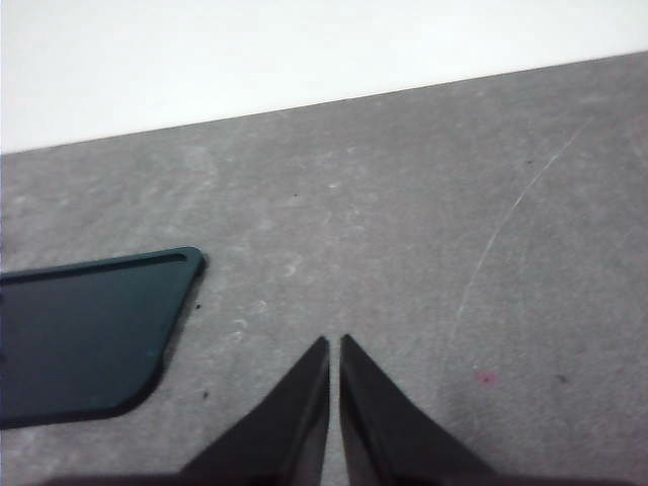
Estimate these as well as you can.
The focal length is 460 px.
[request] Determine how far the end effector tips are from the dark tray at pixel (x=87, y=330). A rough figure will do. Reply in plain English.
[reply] Close to 27 cm.
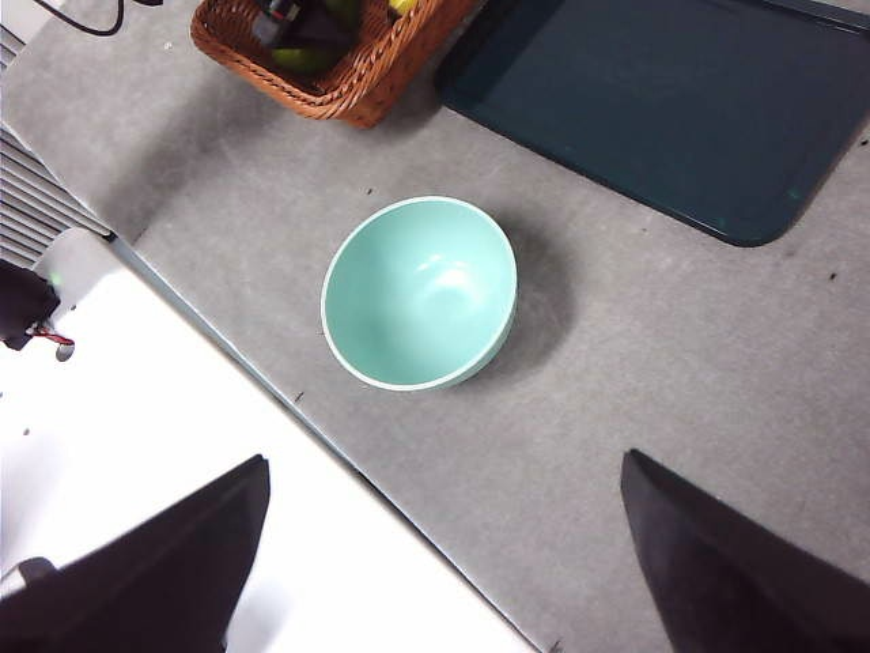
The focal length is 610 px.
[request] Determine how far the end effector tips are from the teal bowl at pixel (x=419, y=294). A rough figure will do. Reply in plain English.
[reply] Close to 29 cm.
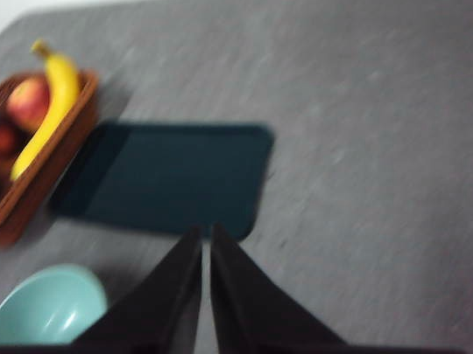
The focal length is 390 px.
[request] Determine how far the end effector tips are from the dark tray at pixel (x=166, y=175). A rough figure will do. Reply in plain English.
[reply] Close to 36 cm.
